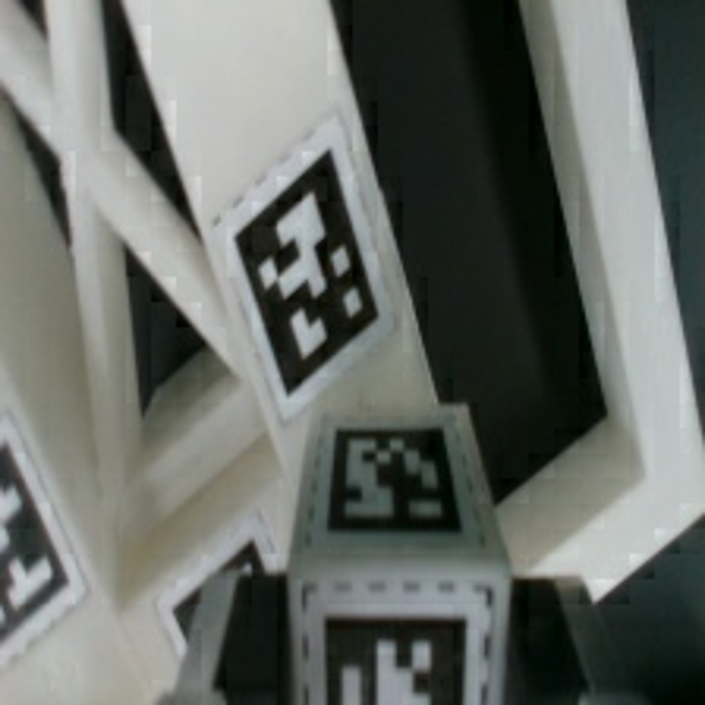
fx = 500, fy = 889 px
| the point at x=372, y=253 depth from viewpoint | 10.2 cm |
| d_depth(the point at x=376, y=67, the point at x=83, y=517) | 6.7 cm |
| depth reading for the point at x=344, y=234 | 10.1 cm |
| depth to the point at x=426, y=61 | 17.9 cm |
